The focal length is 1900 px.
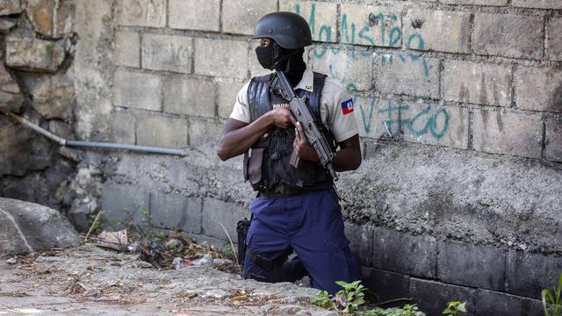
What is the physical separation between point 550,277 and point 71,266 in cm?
290

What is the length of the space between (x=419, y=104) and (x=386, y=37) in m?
0.49

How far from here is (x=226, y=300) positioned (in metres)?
10.1

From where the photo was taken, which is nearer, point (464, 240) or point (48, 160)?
point (464, 240)

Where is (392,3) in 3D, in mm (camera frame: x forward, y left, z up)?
(11882, -693, 962)

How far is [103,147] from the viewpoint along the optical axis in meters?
15.0

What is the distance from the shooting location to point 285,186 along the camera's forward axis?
34.7 feet

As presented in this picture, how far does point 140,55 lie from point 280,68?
13.3ft

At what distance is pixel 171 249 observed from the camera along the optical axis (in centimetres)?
1384

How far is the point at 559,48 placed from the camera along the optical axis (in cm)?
1067

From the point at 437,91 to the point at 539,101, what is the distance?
3.06 feet

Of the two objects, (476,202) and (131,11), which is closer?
(476,202)

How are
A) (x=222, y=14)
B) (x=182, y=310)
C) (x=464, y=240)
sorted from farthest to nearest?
(x=222, y=14), (x=464, y=240), (x=182, y=310)

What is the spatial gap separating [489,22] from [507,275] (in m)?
1.49

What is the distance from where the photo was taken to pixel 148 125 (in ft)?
47.8

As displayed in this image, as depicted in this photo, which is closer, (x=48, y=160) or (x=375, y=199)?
(x=375, y=199)

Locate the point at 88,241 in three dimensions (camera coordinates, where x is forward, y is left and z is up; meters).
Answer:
(13.53, 1.37, -0.60)

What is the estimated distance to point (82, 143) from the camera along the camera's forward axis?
15136 millimetres

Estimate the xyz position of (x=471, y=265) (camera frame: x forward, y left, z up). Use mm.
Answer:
(11455, -1144, -647)

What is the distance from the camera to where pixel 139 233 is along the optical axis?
1449 centimetres

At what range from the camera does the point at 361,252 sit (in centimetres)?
1239

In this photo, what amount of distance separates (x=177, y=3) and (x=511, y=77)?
366 centimetres

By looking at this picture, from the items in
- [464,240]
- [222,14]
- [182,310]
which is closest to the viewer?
[182,310]
